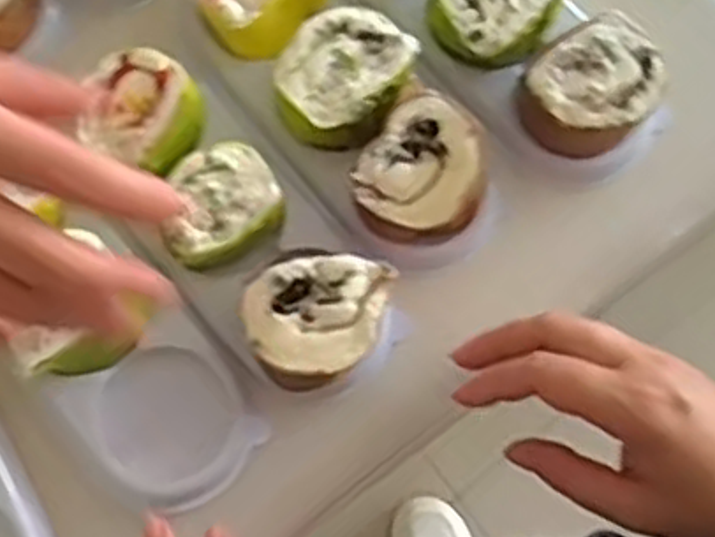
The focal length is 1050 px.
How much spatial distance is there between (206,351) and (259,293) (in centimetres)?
5.9

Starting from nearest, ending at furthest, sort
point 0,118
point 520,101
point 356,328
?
point 0,118, point 356,328, point 520,101

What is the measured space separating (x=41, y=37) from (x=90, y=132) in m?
0.087

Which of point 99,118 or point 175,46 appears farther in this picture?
point 175,46

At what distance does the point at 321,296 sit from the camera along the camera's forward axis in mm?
476

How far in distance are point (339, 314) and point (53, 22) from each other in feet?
0.750

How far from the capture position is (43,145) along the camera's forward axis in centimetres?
33.1

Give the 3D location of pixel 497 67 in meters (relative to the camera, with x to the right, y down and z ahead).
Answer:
(0.073, -0.105, 0.551)

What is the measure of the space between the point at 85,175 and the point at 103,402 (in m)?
0.192

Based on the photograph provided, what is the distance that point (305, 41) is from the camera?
1.678 ft

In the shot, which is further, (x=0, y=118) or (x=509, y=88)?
(x=509, y=88)

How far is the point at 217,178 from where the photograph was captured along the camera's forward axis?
1.624ft

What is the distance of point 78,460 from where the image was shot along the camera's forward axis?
0.497 m

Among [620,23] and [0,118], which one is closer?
[0,118]

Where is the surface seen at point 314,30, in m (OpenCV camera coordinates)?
(-0.021, -0.118, 0.511)

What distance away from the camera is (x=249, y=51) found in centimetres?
53.6

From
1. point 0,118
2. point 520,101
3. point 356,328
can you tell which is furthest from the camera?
point 520,101

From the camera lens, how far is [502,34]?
52.3 centimetres

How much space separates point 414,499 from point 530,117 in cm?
97.2

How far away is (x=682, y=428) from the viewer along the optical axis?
1.465 feet

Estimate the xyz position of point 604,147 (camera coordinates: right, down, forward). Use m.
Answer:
(0.123, -0.062, 0.539)

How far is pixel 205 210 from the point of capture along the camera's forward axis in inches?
19.31

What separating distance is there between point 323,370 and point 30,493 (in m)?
0.157
